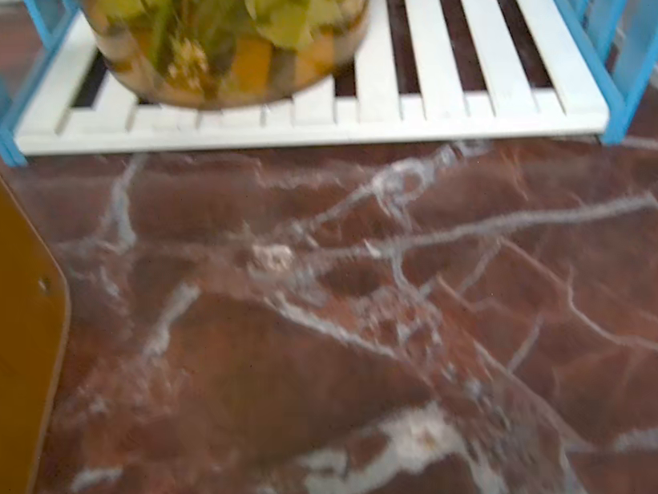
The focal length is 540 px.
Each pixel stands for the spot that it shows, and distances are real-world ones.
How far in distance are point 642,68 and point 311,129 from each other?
146mm

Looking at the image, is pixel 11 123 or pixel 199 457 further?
pixel 11 123

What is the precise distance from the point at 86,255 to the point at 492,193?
6.95 inches

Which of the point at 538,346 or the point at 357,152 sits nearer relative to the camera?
the point at 538,346

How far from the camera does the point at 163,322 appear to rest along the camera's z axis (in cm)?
20.8

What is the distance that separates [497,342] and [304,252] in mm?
82

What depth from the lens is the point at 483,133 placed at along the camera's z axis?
249 millimetres

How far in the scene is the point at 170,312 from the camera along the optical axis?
8.28 inches

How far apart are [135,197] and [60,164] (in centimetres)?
4.7

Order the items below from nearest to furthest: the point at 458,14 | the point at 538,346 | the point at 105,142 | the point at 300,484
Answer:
the point at 300,484 < the point at 538,346 < the point at 105,142 < the point at 458,14

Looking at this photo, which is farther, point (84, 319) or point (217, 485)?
point (84, 319)

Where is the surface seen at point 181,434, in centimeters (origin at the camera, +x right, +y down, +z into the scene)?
(-4.8, 5.7, 18.2)

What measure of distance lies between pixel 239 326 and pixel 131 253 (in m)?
0.06

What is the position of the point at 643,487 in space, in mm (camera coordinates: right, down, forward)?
(95, 67, 165)

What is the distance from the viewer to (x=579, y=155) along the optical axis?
0.820 feet

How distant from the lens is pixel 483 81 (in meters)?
0.26

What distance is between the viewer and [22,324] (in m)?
0.18

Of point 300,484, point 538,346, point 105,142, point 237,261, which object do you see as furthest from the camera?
point 105,142

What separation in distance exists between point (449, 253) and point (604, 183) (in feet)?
0.27

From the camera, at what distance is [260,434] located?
181mm

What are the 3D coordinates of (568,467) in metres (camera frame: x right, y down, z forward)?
(0.074, 0.063, 0.169)

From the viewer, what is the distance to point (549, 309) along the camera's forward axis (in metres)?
0.20

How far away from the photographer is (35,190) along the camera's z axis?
0.828 feet
